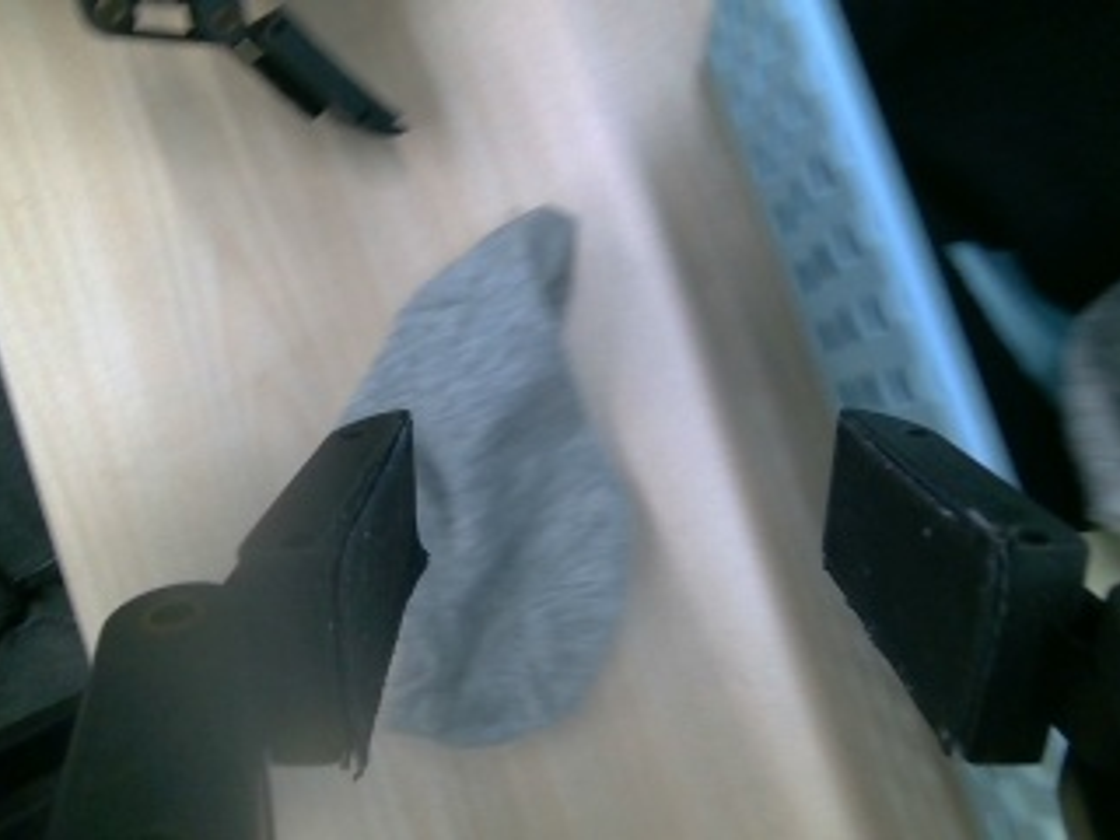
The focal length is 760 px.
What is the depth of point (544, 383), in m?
0.20
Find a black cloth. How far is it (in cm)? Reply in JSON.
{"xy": [1072, 110], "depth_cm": 18.8}
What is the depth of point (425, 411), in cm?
20.1
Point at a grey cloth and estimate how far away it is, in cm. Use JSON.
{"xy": [523, 502], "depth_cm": 20.3}
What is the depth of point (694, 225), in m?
0.20
